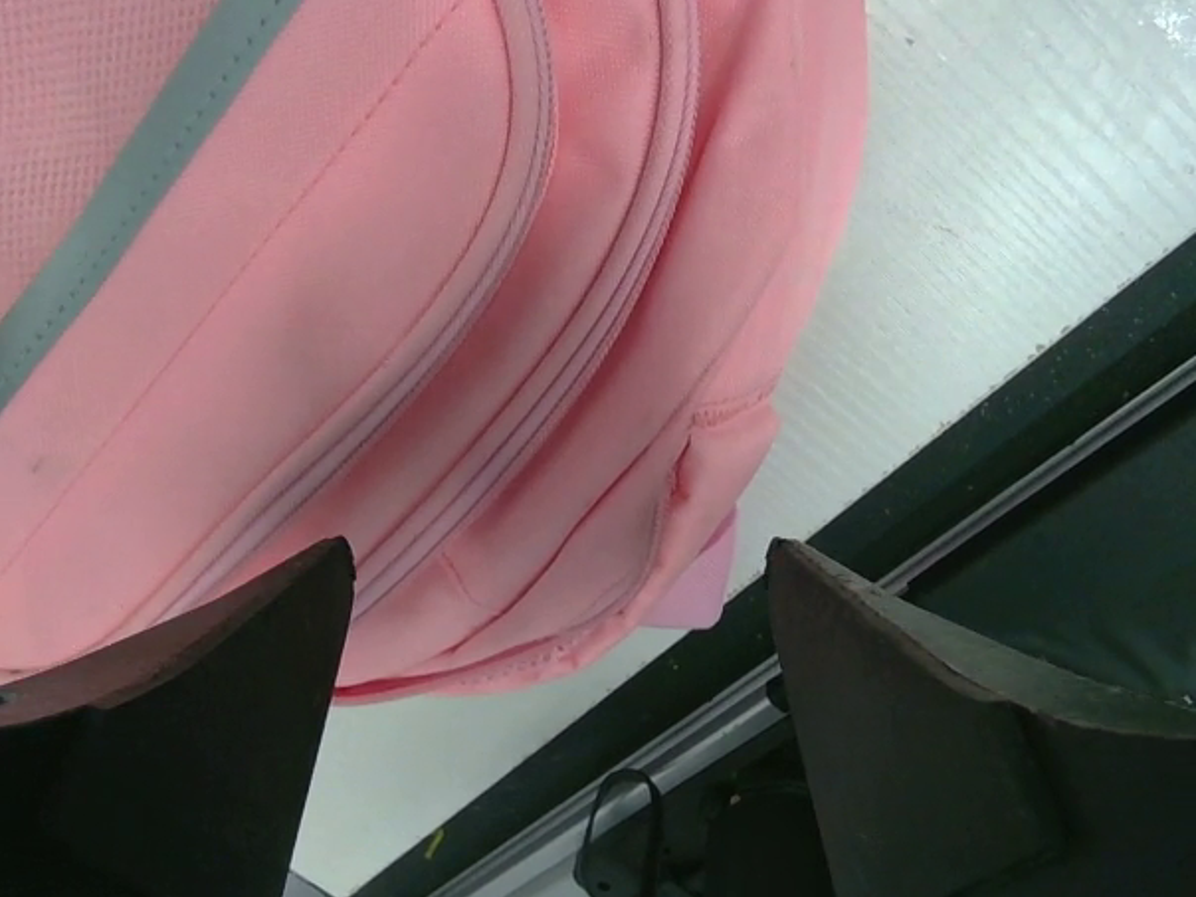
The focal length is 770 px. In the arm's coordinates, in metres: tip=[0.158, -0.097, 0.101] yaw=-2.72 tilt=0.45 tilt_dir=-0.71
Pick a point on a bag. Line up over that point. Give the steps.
Bag: at (424, 278)
Spot straight below the gripper: (576, 503)
Gap right in the picture ≈ -0.025 m
Gap up in the picture ≈ 0.053 m
Picture right, in the arm's axes = (cos(yaw), sin(yaw)) = (cos(-2.72), sin(-2.72)) = (-0.912, -0.409)
Picture up, in the arm's axes = (-sin(yaw), cos(yaw)) = (0.409, -0.912)
Move = gap right * picture right + gap up * picture up = -0.025 * (-0.912, -0.409) + 0.053 * (0.409, -0.912) = (0.044, -0.038) m
Target = tip + move = (0.158, -0.097) + (0.044, -0.038) = (0.202, -0.135) m
Length of the move = sqrt(0.044^2 + (-0.038)^2) = 0.058 m
Lined up to begin with (within 0.02 m)? 0.058 >= 0.02, so no
